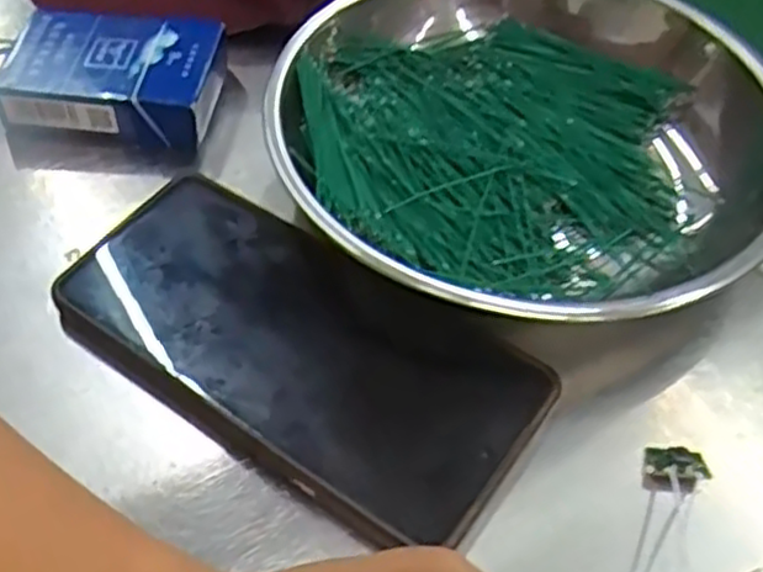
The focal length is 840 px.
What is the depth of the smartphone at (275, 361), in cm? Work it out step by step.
Edges: (112, 231), (500, 488)
Physical span parallel to the image plane ≈ 15.8 cm
Span in pixels = sqrt((500 - 112)^2 + (488 - 231)^2) = 465 px
Distance = focal length * physical span / span in pixels = 840 * 15.8 / 465 = 28.5 cm
